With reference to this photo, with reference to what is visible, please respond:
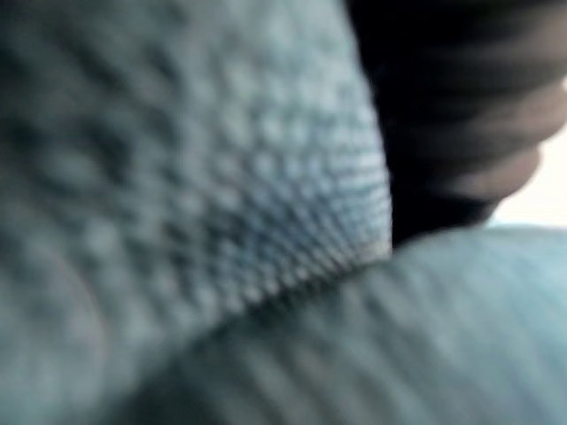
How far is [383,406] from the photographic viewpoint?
29 millimetres

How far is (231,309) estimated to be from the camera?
0.040 m

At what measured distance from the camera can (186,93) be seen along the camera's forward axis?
0.034 metres

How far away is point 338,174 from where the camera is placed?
49mm

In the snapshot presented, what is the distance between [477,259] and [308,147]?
0.032 m

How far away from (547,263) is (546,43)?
0.056 metres

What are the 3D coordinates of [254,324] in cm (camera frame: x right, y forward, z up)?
(-0.5, 3.8, -1.5)

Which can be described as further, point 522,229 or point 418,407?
point 522,229

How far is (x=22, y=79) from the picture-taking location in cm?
3.2

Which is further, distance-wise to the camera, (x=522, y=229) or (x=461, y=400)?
(x=522, y=229)

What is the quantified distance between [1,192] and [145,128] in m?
0.019

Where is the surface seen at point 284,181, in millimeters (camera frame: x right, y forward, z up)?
(-1, 42, 6)

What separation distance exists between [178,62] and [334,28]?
0.024 m

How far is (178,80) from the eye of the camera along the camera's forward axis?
0.034 metres

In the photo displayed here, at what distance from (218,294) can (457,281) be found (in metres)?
0.036

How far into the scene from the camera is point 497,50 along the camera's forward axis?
0.064 meters

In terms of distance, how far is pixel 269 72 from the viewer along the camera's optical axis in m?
0.037

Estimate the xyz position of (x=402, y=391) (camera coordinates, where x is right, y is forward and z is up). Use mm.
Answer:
(12, 29, -19)

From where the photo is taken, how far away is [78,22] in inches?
1.23
